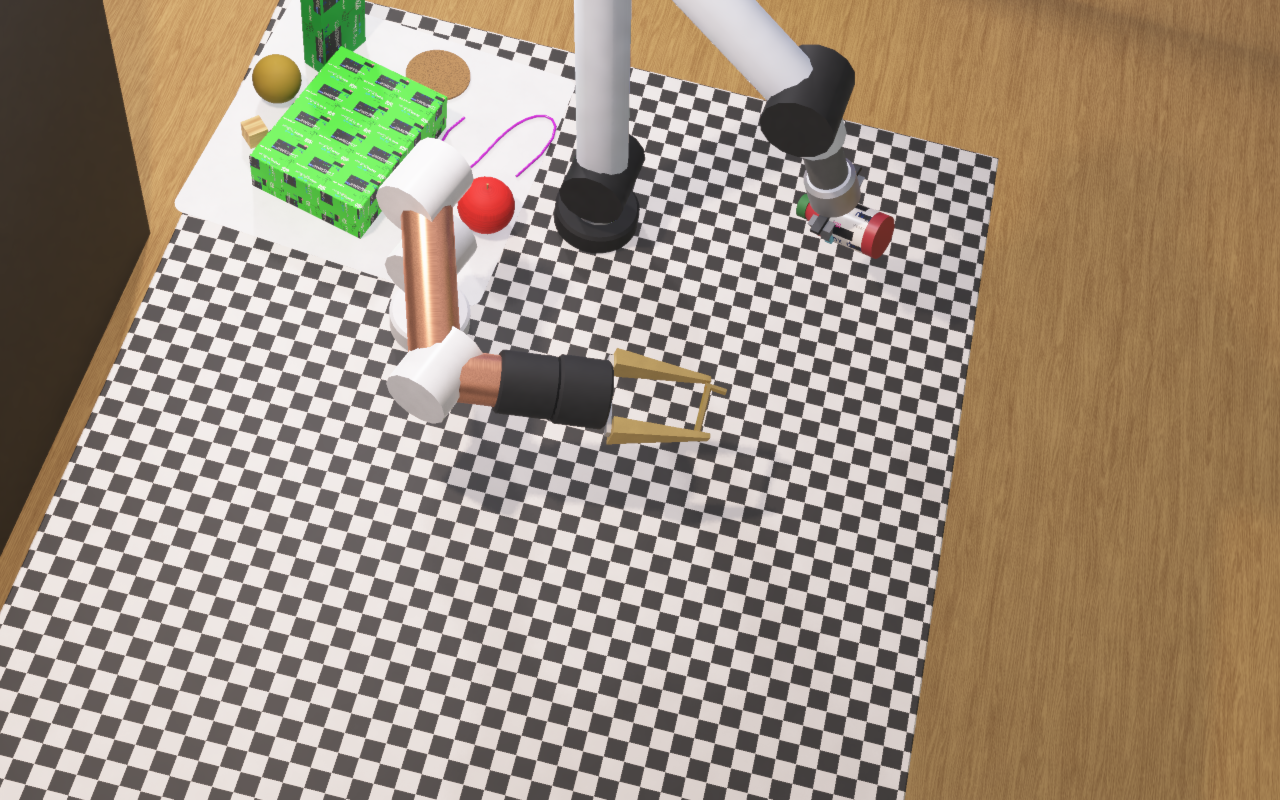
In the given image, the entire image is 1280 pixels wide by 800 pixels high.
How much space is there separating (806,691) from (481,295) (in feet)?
2.187

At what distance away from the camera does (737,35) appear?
1948 mm

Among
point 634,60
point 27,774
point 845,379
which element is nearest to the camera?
point 27,774

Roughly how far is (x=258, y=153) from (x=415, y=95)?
0.748 ft

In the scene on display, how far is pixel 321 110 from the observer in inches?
92.93

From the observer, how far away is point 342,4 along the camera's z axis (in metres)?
2.399

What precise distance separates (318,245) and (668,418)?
515 mm

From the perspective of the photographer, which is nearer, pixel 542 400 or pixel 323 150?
pixel 542 400

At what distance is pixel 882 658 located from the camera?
2117 mm

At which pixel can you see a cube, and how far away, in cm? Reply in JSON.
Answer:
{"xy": [253, 131], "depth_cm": 237.6}

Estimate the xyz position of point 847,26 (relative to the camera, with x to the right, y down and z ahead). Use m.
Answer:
(0.428, -0.771, 3.665)

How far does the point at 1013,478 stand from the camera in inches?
124.10

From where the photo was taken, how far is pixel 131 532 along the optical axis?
2.089 meters

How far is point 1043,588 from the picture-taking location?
304.6 centimetres

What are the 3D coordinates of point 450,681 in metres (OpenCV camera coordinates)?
(-0.218, 0.323, 2.040)

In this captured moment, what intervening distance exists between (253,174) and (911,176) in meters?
0.907

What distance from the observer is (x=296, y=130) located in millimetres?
2339
